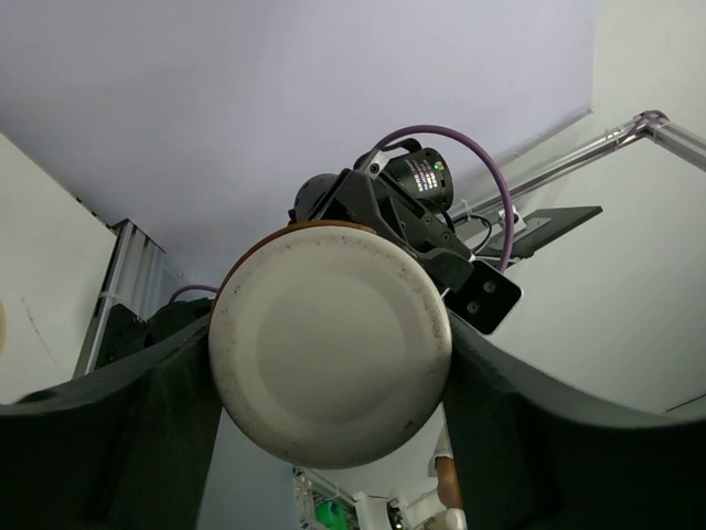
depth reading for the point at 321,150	73.0 cm.
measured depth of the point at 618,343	154.4 cm.
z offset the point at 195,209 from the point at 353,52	10.9 cm.
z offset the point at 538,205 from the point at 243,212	25.6 cm.
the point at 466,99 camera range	73.4 cm.
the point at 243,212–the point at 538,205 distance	69.3 cm.
